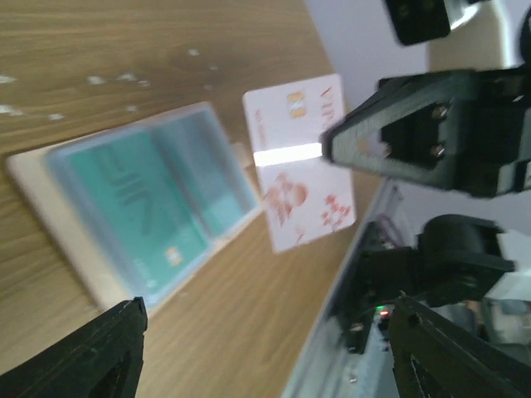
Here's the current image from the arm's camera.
If a printed copy of the photo were rotated by 180 degrees once, where would the open card holder at (51, 206) be, left or right?
(a) left
(b) right
(b) right
For someone being photographed and looking back at this camera, is the open card holder at (51, 206) on their right or left?
(a) left
(b) right
(b) right
